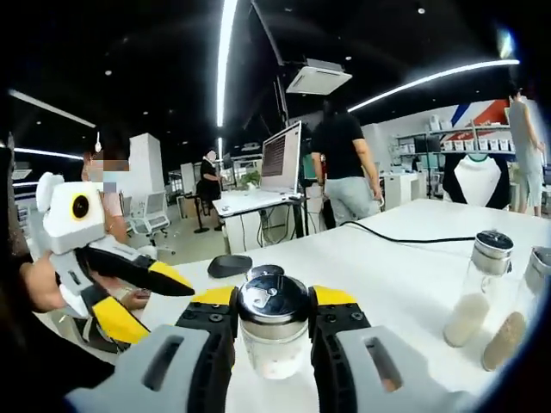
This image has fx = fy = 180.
Tell which is farther away: the seasoning bottle at (273, 331) or the laptop at (282, 157). The laptop, I'd say.
So how far away from us is point (292, 244) in this picture? Its depth is about 488 mm.
Could you tell me how far apart the seasoning bottle at (273, 331) and the laptop at (282, 157) really are? approx 621 mm
Can you tell how far point (413, 123) is from the camera? It's about 3652 mm away.
Of point (197, 211) and point (386, 287), which has the smaller depth? Point (386, 287), by the look of it.
Checking: how far is point (149, 281) from my camera right now? Approximately 128 mm.
Which is the more faraway one, point (153, 171) or point (257, 347)? I think point (153, 171).
